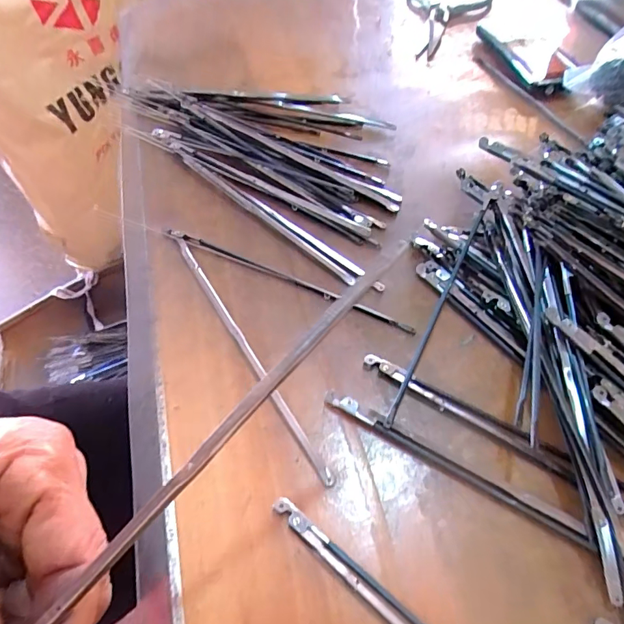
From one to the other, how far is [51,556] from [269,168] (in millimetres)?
259

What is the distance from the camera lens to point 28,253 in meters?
1.120

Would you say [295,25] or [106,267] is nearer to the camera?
[295,25]

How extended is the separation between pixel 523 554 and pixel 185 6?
22.68 inches

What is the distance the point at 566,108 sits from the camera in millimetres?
397

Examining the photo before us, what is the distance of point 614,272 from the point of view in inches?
9.33

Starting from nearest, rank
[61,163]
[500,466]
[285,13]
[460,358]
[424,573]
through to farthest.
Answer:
1. [424,573]
2. [500,466]
3. [460,358]
4. [285,13]
5. [61,163]

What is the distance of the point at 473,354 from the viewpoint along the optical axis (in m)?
0.247

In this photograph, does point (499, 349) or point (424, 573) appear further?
point (499, 349)

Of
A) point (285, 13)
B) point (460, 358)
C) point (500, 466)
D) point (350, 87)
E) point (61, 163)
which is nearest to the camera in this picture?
point (500, 466)

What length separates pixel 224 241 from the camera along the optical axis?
298 millimetres

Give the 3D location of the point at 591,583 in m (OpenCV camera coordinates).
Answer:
(0.113, 0.109, 0.184)

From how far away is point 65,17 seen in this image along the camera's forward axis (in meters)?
0.695

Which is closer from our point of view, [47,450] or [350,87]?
[47,450]

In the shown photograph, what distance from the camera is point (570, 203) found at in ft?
0.827

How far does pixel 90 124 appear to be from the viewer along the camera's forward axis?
77.2 centimetres

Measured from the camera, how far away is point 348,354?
0.250 metres

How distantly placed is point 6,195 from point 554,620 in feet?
4.803

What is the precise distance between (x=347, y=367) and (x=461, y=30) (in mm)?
429

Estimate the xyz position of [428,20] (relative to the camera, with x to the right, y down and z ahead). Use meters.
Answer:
(0.123, -0.308, 0.479)

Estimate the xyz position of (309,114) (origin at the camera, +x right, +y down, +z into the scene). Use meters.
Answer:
(-0.002, -0.161, 0.375)

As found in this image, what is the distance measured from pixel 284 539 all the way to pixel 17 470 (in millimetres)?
104
